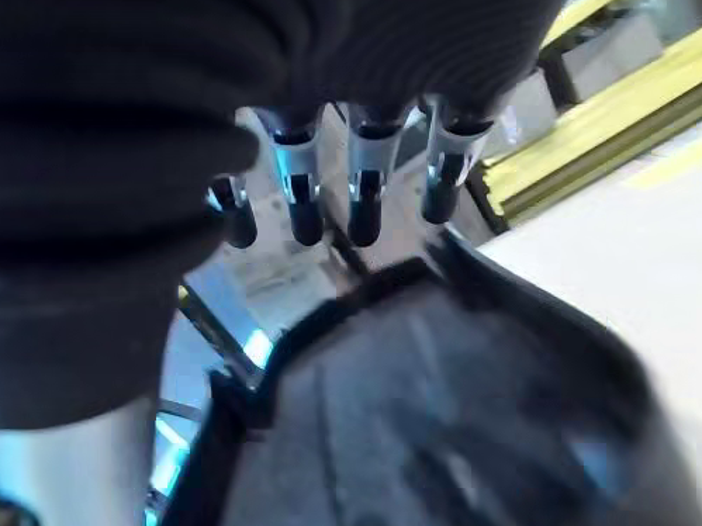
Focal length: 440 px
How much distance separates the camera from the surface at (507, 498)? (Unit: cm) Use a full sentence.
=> The estimated depth of the surface at (507, 498) from the camera is 11 centimetres.
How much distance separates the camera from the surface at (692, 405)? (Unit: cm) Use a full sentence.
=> The camera is separated from the surface at (692, 405) by 10 centimetres.
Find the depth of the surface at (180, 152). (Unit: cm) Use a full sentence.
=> From the viewpoint of this photo, the surface at (180, 152) is 6 centimetres away.
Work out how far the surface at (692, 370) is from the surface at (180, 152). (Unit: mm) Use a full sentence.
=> A string stretched from the surface at (692, 370) to the surface at (180, 152) would measure 122 millimetres.
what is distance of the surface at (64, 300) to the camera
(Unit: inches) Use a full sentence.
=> Along the camera's viewing axis, the surface at (64, 300) is 2 inches out.
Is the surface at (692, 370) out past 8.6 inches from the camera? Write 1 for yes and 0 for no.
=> 0
